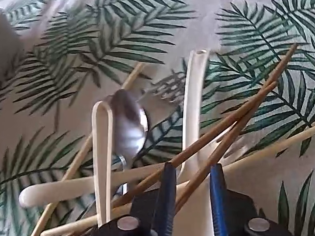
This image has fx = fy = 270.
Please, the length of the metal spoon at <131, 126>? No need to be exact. 0.05 metres
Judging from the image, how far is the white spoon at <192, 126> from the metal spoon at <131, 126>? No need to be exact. 0.04 metres
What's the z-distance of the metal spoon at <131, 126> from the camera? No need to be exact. 0.17 metres
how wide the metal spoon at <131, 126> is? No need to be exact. 0.02 metres
